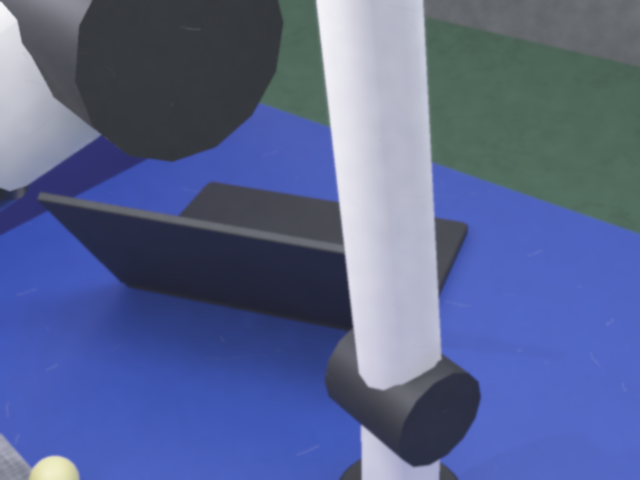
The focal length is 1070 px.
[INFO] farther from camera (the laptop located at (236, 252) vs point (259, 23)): laptop located at (236, 252)
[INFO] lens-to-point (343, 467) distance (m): 0.90
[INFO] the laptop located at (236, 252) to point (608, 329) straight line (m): 0.38
